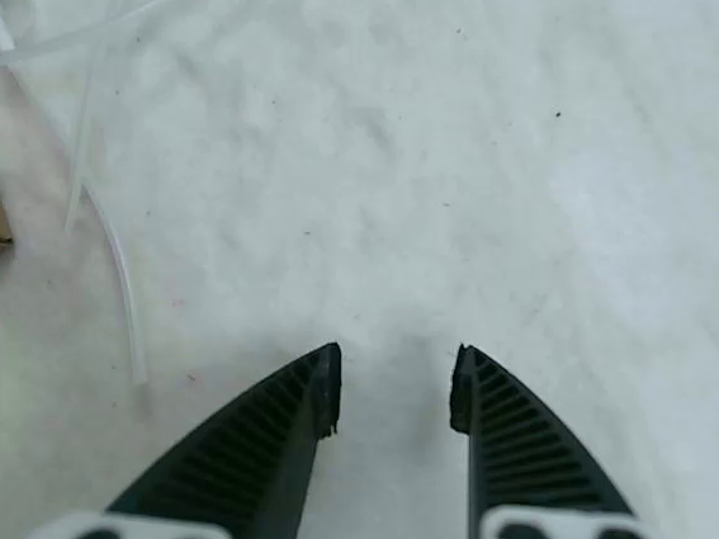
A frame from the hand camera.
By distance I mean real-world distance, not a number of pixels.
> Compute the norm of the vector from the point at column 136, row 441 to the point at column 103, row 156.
Roughly 9.4 cm in a straight line.
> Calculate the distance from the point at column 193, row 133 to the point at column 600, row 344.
Around 15.5 cm, point to point.
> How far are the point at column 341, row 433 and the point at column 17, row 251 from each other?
Around 12.2 cm.
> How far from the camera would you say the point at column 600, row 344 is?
It's roughly 18.7 cm from the lens.
